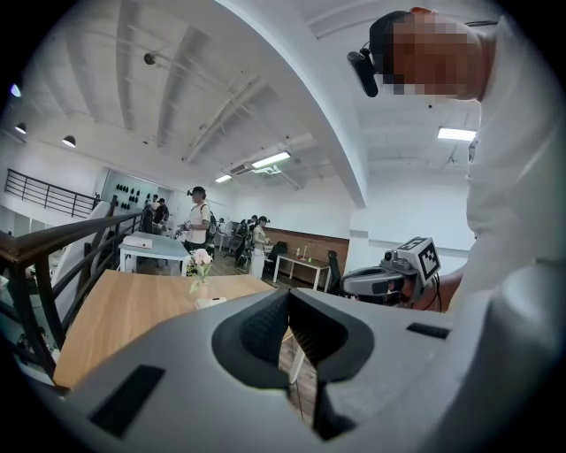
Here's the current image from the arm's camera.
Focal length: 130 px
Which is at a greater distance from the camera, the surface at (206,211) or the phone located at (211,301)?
The surface at (206,211), I'd say.
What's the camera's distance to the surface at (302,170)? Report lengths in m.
Its depth is about 3.68 m.
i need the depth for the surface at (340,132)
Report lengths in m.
The surface at (340,132) sits about 1.12 m away.
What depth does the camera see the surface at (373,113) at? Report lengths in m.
Estimated at 1.54 m.
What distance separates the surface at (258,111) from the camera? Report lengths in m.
2.19 m or so.
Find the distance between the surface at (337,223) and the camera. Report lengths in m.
Roughly 3.28 m from the viewpoint.
